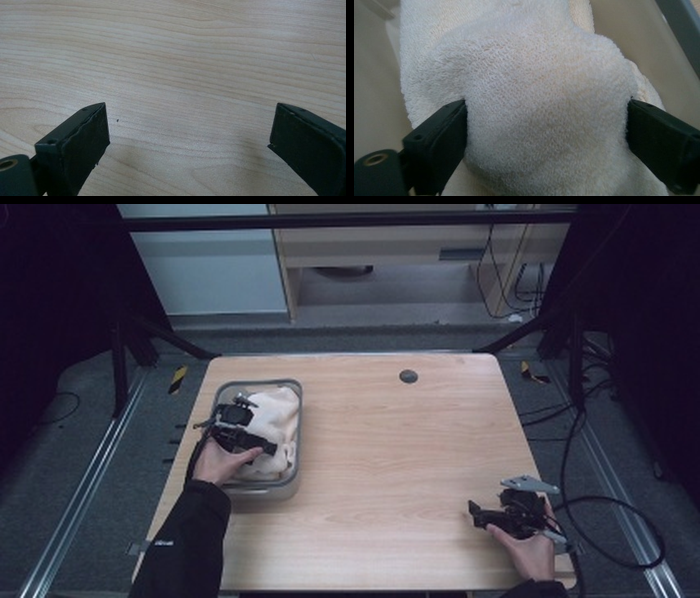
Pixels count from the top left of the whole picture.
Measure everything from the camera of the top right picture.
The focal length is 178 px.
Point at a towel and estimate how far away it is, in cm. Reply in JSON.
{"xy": [537, 98], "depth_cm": 8.0}
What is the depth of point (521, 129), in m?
0.08
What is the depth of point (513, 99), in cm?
8.2
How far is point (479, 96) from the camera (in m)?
0.09
